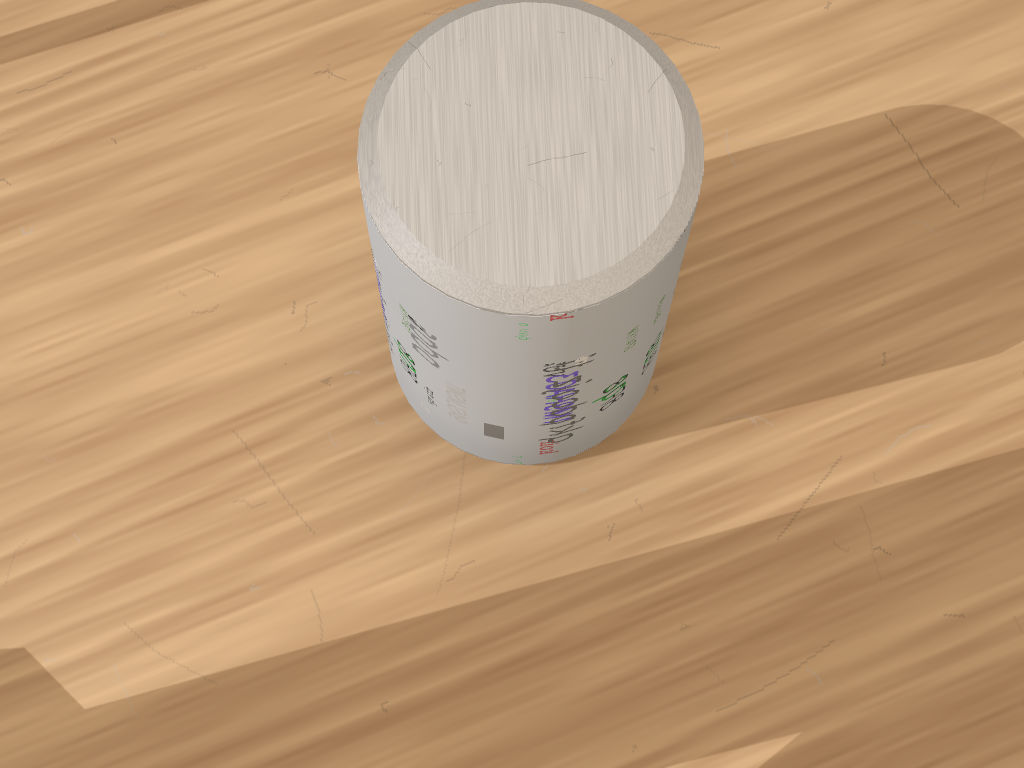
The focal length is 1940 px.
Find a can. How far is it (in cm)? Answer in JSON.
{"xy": [528, 220], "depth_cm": 36.1}
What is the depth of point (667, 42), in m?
0.506
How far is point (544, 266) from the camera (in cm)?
35.8
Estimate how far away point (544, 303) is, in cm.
35.9
